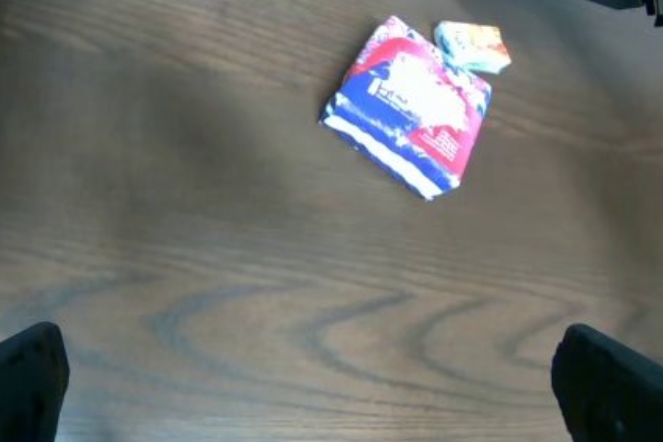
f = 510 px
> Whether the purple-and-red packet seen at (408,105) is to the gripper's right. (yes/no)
yes
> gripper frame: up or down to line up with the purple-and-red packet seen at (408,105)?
down
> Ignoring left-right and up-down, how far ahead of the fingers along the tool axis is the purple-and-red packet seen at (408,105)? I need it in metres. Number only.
0.372
